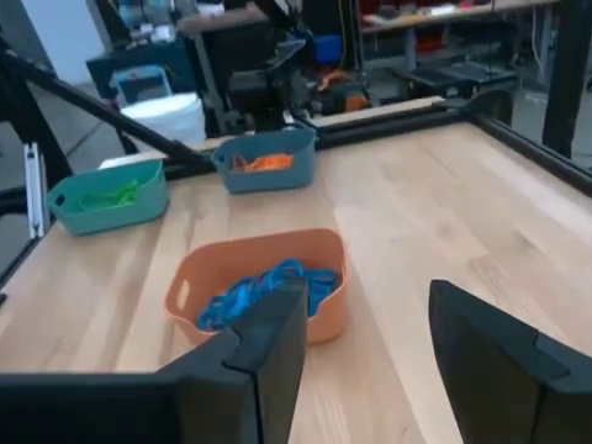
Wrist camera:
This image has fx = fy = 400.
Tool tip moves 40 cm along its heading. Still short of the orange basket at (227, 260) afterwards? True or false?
false

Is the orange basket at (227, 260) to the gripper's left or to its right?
left

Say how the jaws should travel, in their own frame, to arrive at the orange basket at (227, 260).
11.7 cm left, 11.9 cm down, 26.4 cm forward

